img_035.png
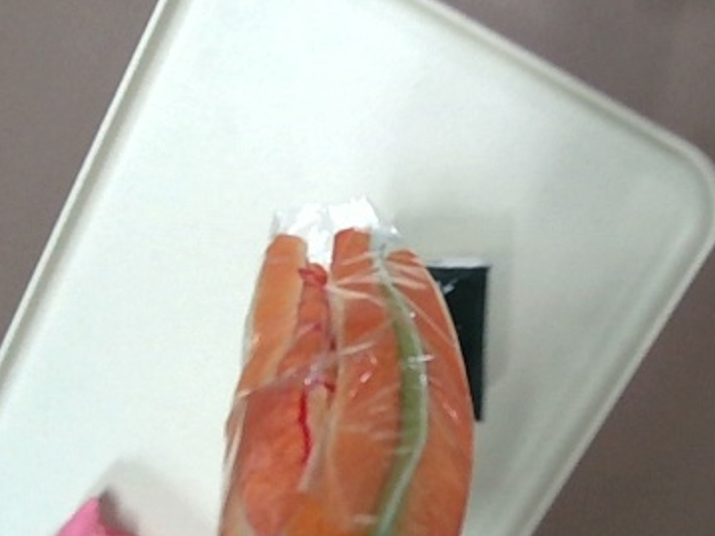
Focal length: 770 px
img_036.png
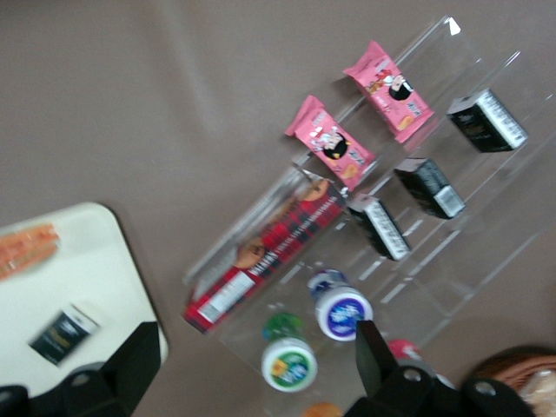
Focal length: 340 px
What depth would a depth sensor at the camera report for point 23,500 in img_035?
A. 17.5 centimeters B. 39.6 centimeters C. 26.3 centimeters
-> B.
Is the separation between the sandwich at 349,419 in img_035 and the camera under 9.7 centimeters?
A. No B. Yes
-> A.
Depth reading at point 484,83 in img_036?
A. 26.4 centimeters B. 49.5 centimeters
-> B.
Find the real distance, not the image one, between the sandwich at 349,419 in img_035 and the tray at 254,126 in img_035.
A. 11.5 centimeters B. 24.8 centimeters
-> B.
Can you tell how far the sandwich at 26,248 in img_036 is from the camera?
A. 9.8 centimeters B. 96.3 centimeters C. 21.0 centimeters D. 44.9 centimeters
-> D.
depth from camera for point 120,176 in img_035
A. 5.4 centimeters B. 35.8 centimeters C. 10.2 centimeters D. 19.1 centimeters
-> B.
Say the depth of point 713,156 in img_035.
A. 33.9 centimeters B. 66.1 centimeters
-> A.
